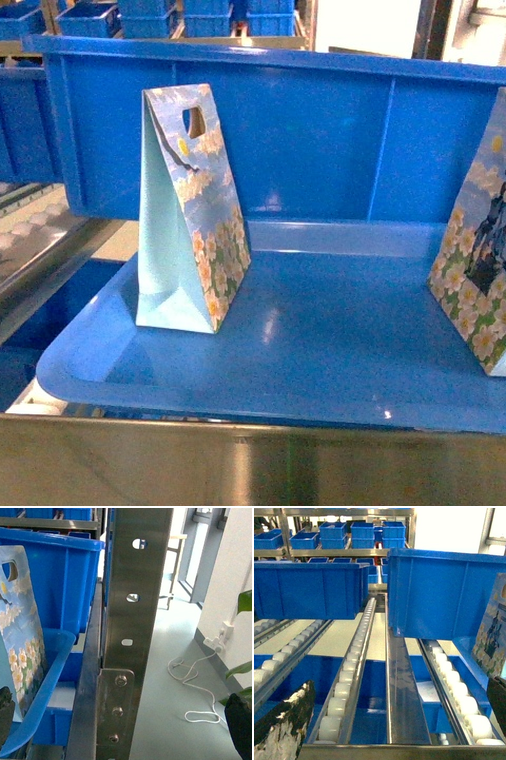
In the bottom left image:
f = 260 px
How far is the gift bag near <8, 628> from where the fingertips are, in cm? No need to be exact. Write numbers in words.

Sixteen centimetres.

How far is the steel post near <139, 574> from where the fingertips are, in cm? No need to be exact. Write numbers in words.

Sixteen centimetres.

